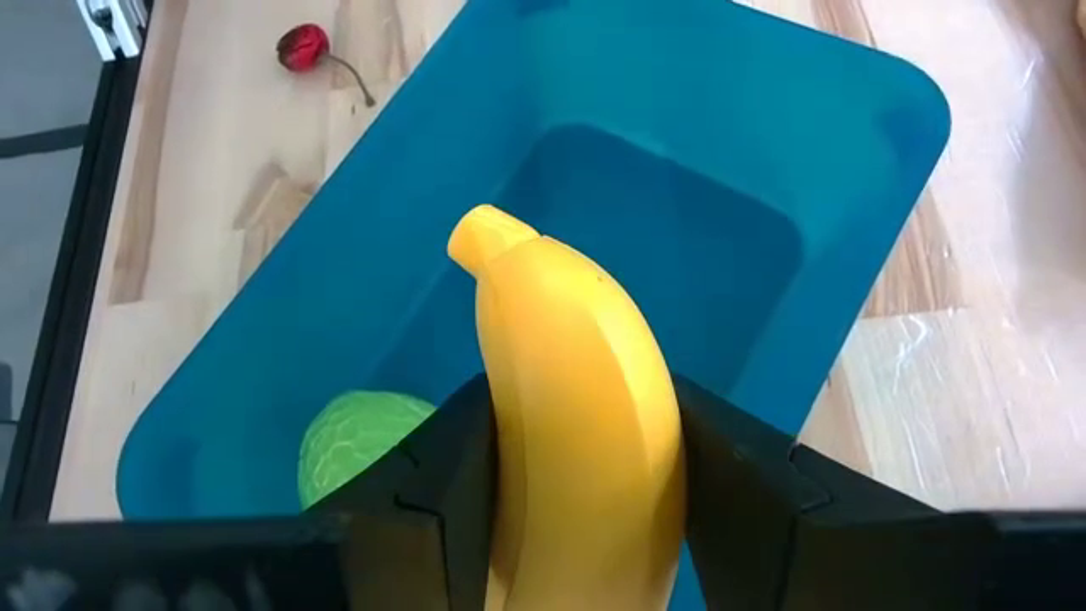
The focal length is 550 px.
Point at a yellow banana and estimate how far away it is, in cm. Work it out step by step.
Pixel: (569, 431)
Edges: (495, 415), (675, 398)
Size in pixels = sqrt((675 - 495)^2 + (415 - 398)^2) = 181 px
Real size ≈ 2.9 cm
Depth = focal length * real size / size in pixels = 550 * 2.9 / 181 = 8.8 cm
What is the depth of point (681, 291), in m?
0.18
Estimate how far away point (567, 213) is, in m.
0.20
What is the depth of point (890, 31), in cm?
20.8
